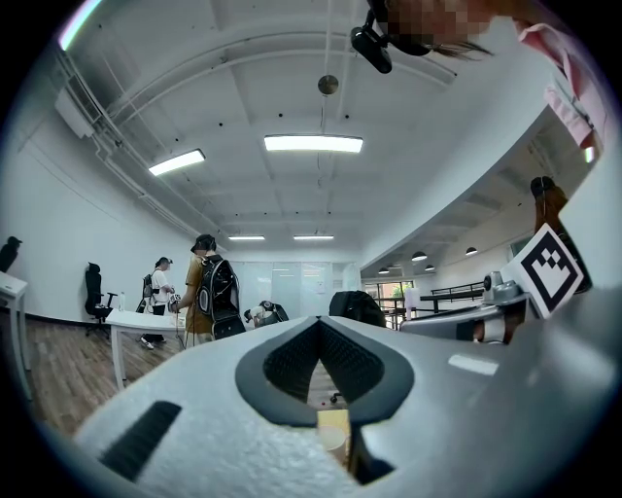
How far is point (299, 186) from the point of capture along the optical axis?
3363mm

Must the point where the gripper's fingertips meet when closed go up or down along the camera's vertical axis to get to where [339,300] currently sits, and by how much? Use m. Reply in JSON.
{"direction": "down", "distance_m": 0.372}

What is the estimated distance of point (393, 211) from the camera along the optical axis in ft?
9.914

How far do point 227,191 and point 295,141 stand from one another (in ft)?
8.787

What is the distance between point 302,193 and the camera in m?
3.590

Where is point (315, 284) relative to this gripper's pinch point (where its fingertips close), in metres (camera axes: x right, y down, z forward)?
(0.064, 1.209, 4.716)

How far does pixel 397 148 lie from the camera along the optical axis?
7.483ft

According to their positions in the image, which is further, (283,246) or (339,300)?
(283,246)

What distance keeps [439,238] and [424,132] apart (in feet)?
16.918

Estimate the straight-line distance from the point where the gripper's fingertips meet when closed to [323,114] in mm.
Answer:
2687

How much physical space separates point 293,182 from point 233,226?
2.926m

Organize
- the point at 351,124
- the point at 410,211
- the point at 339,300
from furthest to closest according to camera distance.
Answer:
the point at 410,211 > the point at 351,124 > the point at 339,300

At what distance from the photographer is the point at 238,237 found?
4.153 m

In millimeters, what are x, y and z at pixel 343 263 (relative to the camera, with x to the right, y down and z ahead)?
(1068, 570, 5079)

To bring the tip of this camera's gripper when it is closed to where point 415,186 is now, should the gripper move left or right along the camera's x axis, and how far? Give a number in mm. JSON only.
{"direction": "right", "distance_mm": 1822}

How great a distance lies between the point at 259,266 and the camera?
16.273 feet

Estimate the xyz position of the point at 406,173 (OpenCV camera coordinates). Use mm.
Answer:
(1813, -1426, 2393)

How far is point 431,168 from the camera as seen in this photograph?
5.816 feet

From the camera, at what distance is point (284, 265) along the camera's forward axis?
5.010 metres

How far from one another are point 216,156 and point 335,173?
2507 mm

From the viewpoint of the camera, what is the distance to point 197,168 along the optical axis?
248.5cm

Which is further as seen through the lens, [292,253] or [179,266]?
[292,253]

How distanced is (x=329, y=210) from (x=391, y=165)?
2112mm

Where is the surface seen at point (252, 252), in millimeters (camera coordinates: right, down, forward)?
(-2225, 199, 5115)

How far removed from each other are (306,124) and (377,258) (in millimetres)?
3565

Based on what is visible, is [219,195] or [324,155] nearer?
[324,155]

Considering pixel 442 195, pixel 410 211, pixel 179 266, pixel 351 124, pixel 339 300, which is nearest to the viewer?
pixel 339 300
